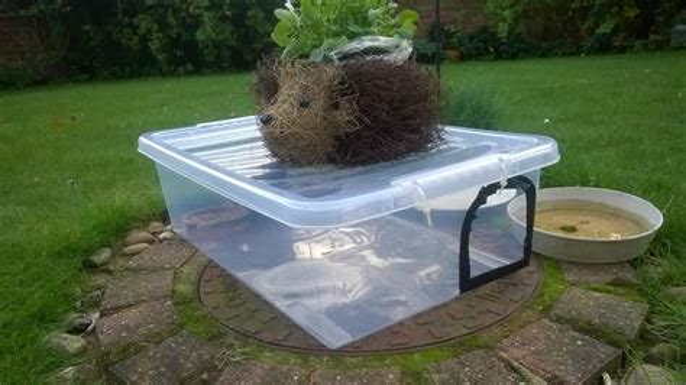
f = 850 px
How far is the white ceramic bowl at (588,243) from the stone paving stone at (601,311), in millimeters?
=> That's roughly 139 mm.
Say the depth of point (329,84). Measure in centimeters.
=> That's 126.7 cm.
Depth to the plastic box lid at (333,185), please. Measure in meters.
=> Approximately 1.164 m.
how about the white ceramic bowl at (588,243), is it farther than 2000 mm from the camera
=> No
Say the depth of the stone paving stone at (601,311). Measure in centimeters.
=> It's roughly 121.5 cm from the lens.
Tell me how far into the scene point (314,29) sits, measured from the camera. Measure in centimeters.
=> The camera is 132.6 cm from point (314,29).
